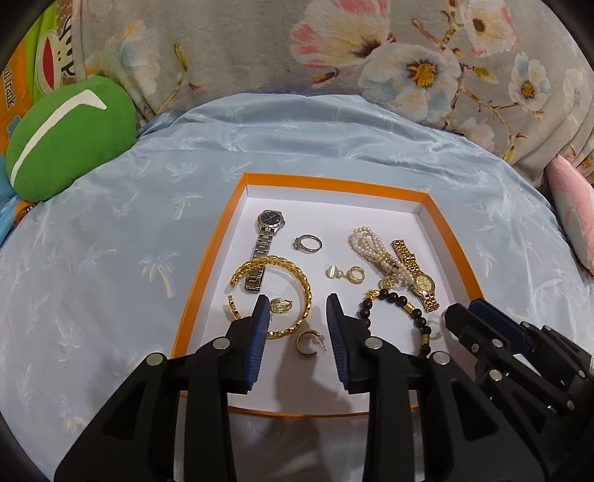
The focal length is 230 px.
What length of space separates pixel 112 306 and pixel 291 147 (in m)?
0.315

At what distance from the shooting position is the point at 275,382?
117 mm

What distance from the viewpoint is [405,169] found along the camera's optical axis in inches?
12.41

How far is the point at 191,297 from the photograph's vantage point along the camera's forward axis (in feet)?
0.396

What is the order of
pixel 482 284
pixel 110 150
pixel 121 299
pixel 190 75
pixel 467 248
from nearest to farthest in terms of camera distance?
pixel 121 299
pixel 482 284
pixel 467 248
pixel 110 150
pixel 190 75

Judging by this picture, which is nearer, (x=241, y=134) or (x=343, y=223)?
(x=343, y=223)

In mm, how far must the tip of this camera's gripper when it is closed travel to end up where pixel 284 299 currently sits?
31

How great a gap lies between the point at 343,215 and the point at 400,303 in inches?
4.25

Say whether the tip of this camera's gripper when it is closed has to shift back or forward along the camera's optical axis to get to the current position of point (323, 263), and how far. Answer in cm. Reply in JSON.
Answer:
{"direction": "forward", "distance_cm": 5.5}

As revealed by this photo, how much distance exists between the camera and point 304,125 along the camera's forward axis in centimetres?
34.6

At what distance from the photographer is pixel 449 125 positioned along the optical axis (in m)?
0.399

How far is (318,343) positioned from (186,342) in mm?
82

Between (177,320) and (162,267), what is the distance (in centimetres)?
5.5

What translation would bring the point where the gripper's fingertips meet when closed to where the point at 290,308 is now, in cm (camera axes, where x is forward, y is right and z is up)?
(2.3, -0.4, -1.2)

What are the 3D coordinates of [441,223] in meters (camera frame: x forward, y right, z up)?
(0.197, 0.146, 0.017)

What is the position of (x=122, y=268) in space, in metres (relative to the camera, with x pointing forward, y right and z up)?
(0.162, -0.158, -0.025)

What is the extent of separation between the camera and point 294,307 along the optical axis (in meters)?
0.155

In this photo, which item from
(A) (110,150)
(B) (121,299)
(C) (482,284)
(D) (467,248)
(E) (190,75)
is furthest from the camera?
(E) (190,75)

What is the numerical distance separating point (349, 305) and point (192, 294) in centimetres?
10.8

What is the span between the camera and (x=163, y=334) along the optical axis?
12.9 centimetres

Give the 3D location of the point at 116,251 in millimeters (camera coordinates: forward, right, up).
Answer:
(174, -179, -10)

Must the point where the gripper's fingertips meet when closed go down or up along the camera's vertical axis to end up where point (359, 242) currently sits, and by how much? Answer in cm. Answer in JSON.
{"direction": "up", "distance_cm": 3.3}

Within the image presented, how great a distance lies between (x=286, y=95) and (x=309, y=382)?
41.1cm

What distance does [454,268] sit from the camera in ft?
0.555

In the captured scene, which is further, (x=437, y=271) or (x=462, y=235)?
(x=462, y=235)

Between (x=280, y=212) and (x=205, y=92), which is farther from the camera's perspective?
(x=205, y=92)

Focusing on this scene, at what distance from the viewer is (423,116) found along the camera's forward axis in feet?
1.284
